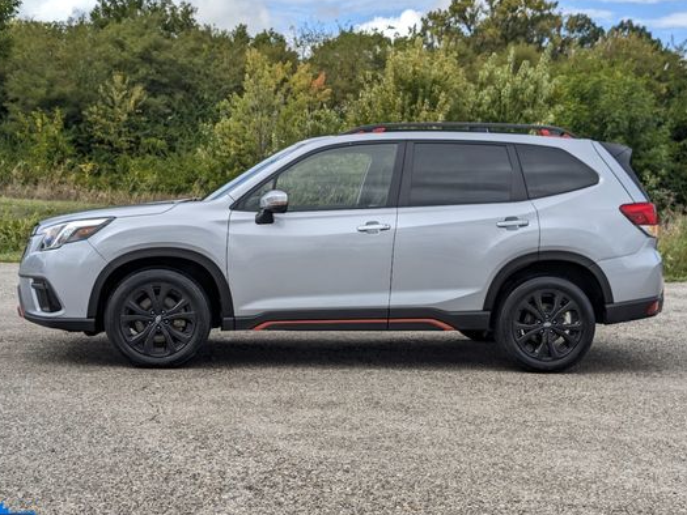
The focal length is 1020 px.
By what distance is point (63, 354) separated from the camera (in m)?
8.19

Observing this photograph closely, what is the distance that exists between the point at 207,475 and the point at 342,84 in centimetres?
1642

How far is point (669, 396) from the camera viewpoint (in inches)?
291

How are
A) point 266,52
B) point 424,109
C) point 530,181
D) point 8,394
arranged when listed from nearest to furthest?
1. point 8,394
2. point 530,181
3. point 424,109
4. point 266,52

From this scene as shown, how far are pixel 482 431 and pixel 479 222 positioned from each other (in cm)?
209

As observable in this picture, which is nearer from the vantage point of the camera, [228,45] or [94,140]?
[94,140]

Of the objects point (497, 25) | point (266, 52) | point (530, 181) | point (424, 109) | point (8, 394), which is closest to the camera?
point (8, 394)

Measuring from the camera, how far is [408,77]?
16269 millimetres

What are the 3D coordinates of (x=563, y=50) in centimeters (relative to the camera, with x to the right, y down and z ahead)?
(847, -799, 3953)

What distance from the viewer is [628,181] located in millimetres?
8118

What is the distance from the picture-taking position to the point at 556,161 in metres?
8.09

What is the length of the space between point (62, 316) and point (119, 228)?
0.78 metres

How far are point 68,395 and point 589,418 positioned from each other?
3399 mm

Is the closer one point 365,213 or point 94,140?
point 365,213

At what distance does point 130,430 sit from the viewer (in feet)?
19.3

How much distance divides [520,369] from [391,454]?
2696 mm

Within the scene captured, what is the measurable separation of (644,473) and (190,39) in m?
17.3

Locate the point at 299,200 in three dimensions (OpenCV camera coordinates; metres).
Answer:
(-0.34, -0.43, 7.71)

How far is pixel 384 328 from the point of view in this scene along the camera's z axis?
767 centimetres

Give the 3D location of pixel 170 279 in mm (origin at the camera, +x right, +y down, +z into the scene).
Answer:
(-1259, 157, 7450)

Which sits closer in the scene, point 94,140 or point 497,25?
point 94,140

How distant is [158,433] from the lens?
585 centimetres

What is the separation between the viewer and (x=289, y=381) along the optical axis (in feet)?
24.4
